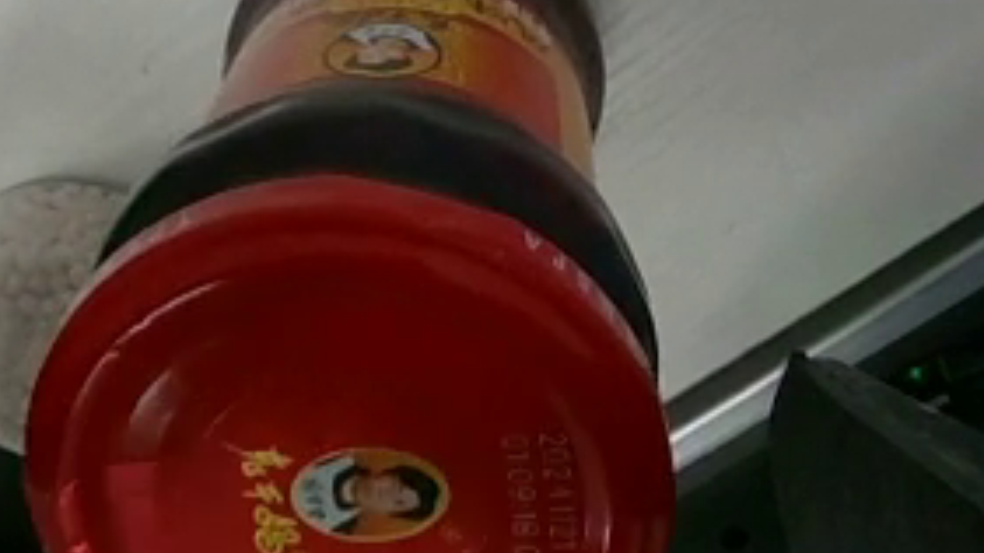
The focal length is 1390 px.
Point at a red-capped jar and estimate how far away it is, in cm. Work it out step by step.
Position in the image: (348, 453)
Endpoints: (47, 363), (640, 279)
Apparent size = √((640 - 47)² + (363 - 279)²) = 599 px
True size ≈ 6.1 cm
Distance = focal length × true size / apparent size = 1390 × 6.1 / 599 = 14.2 cm
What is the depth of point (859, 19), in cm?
24.8
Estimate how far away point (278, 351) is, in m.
0.131
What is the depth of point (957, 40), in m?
0.248
